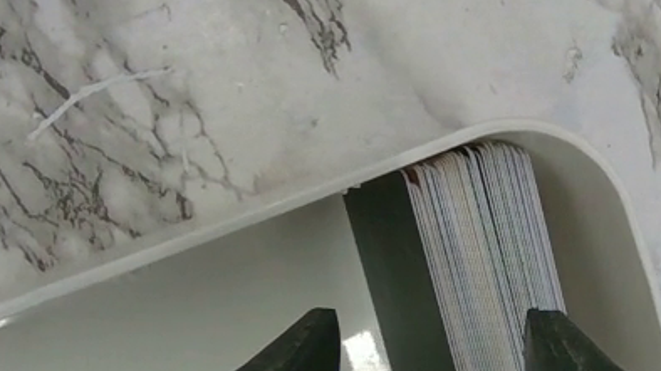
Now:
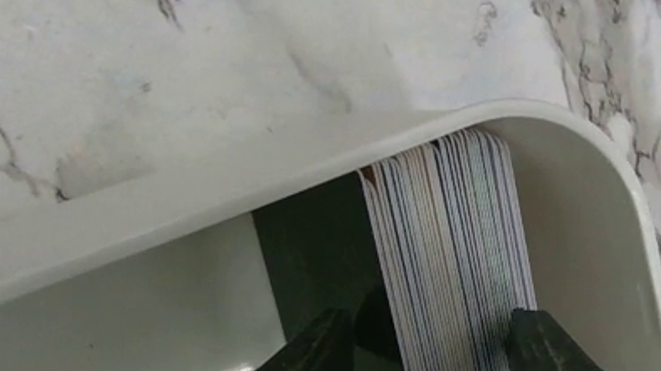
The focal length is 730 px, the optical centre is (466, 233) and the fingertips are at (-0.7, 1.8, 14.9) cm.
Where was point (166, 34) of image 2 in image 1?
[329, 84]
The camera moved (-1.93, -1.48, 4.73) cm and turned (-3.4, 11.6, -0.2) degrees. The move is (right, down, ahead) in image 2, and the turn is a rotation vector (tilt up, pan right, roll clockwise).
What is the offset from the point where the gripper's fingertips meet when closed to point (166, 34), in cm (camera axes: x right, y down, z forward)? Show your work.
In image 1: (329, 84)
Lens distortion: small
Without the rotation = (329, 84) rotated by (3.4, -11.6, 0.2) degrees = (165, 27)
Shift in y = 27 − 34 = -7 px, too small to triangulate
Estimated depth ≈ 16.4 cm
Right of the camera = (x − centre x) × depth / focal length = (166 − 466) × 16.4 / 730 = -6.7 cm
Down from the camera = (y − centre y) × depth / focal length = (34 − 233) × 16.4 / 730 = -4.5 cm
From the fingertips = (right, down, depth) − fingertips = (-6.7, -4.5, 16.4) − (-0.7, 1.8, 14.9) = (-6.0, -6.3, 1.5) cm
Between the fingers? no
